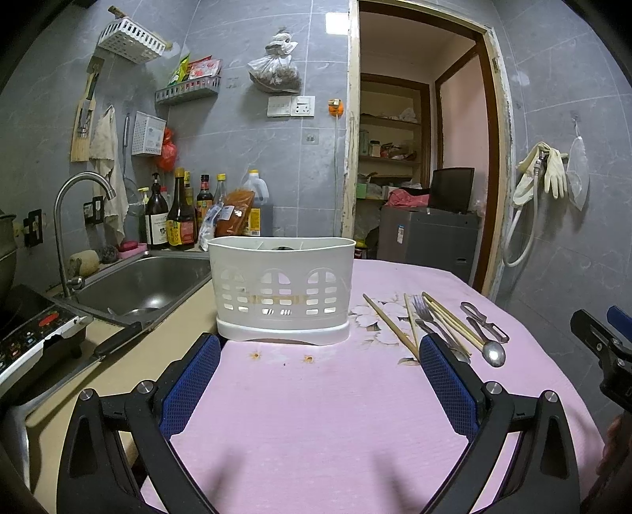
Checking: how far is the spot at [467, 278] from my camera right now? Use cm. 130.6 centimeters
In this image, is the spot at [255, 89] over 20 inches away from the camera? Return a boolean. True
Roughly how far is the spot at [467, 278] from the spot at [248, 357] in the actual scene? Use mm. 1458 millimeters
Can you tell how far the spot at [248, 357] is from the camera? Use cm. 26.5 centimeters
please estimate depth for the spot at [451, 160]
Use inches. 60.3 inches
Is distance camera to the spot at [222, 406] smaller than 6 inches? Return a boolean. False
